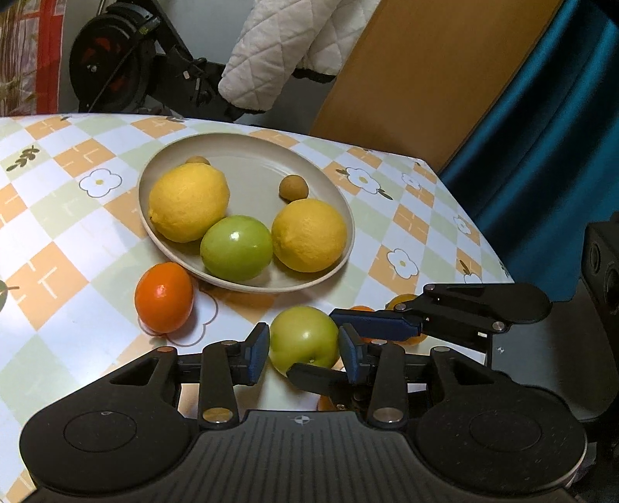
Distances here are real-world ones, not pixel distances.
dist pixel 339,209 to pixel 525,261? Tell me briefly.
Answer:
Around 49.1cm.
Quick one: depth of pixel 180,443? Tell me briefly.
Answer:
Approximately 4.8cm.
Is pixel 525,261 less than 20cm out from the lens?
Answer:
no
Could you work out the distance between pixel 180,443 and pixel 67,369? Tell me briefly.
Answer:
Somewhere around 14.2cm.
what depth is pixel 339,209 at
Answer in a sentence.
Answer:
It's 28.4cm away.
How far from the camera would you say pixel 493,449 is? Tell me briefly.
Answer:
4.0cm or so.
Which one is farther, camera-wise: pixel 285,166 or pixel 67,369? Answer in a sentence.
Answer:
The farther one is pixel 285,166.
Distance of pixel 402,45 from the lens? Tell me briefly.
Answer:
Approximately 41.9cm.
